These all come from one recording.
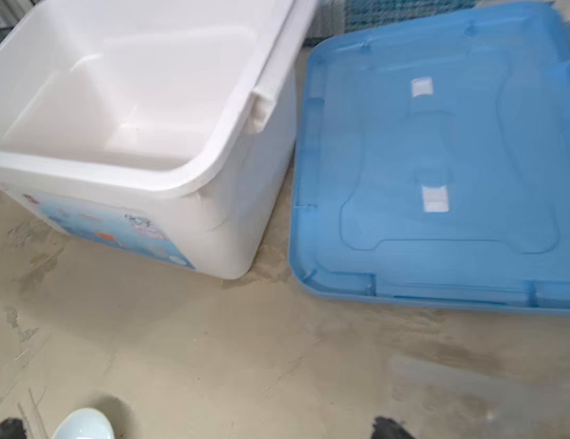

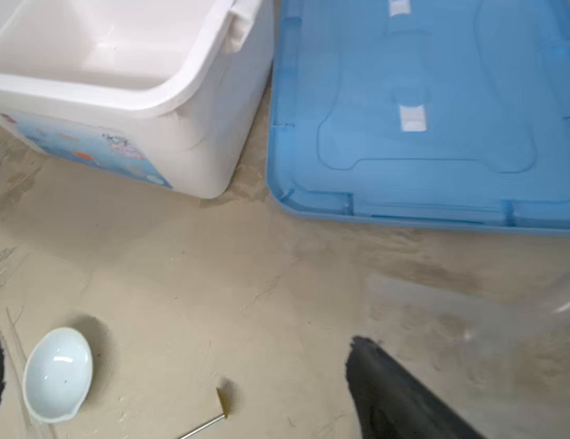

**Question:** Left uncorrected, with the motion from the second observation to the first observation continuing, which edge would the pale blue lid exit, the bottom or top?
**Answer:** bottom

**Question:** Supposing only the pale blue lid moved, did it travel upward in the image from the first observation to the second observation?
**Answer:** yes

